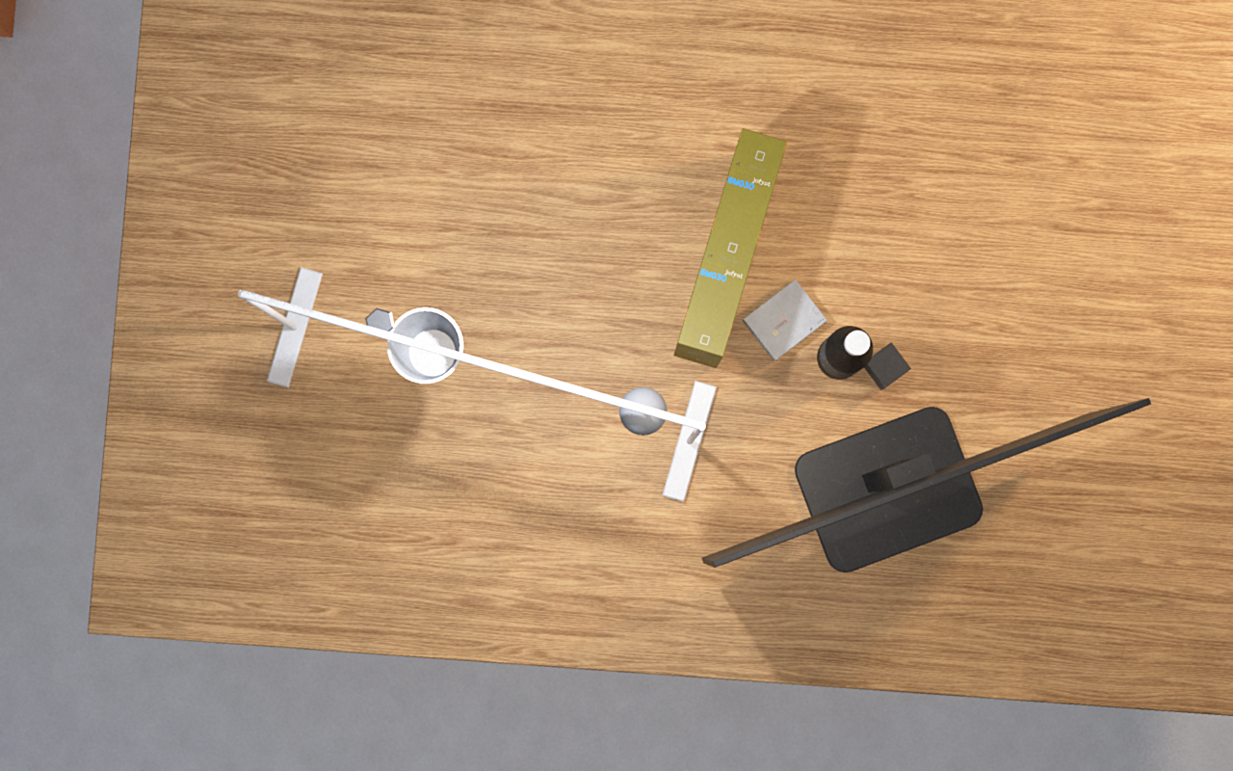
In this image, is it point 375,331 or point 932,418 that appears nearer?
point 375,331

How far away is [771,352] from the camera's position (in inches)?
115.20

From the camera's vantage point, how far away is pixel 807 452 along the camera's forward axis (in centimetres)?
293.6

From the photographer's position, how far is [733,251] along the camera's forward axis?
2.761 metres

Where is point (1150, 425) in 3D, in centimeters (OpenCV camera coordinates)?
(71.6, 5.4, 294.7)

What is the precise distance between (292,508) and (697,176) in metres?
0.704

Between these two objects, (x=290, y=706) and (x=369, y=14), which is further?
(x=290, y=706)

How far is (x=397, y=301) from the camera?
295.9cm

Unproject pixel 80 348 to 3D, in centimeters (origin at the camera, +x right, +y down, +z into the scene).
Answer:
(-90.6, -6.3, 371.3)

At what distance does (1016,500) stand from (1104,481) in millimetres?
120

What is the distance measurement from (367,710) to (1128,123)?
1.589 m

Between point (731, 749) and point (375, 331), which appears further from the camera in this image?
point (731, 749)

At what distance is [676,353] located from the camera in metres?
2.898

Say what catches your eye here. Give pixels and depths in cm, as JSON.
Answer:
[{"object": "ball", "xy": [642, 419], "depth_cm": 255.9}, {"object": "cup", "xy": [430, 333], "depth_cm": 266.0}]

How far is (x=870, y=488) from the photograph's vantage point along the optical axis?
2891 millimetres

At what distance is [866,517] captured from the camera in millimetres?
2929

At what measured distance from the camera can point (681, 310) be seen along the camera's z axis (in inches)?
116.43

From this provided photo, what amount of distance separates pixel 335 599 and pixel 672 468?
483 millimetres
